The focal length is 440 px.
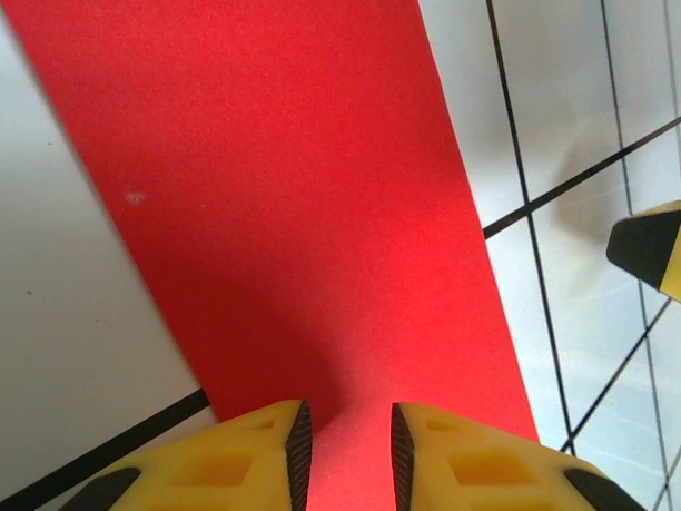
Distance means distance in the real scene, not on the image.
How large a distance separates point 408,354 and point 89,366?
7.8cm

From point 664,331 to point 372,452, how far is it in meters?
0.241

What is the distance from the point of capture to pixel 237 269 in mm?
89

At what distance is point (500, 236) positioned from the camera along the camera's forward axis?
0.149 meters

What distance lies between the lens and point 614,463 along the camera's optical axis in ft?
0.696

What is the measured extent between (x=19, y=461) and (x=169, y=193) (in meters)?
0.049

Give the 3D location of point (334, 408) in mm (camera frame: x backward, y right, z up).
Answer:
(-104, -1, -36)

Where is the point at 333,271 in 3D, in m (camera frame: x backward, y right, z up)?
(-0.104, -0.002, -0.004)

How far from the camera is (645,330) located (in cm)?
24.1

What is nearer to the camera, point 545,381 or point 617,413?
point 545,381

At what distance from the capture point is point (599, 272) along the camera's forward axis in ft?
0.659

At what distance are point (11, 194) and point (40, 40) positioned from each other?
0.025m

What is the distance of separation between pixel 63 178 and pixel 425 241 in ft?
0.289

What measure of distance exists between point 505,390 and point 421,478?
96 millimetres

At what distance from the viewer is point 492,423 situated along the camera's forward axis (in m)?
0.146

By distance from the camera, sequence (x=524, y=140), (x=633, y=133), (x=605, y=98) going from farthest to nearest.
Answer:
1. (x=633, y=133)
2. (x=605, y=98)
3. (x=524, y=140)

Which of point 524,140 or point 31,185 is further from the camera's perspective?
point 524,140

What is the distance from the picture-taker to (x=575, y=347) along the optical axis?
0.606 ft

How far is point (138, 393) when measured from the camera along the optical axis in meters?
0.077

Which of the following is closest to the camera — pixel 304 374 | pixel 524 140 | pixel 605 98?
pixel 304 374

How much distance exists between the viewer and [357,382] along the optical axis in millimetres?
109

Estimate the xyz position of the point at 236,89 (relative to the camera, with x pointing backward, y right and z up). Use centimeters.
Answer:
(-8.9, -2.1, 3.4)

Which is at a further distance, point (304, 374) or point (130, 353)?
point (304, 374)
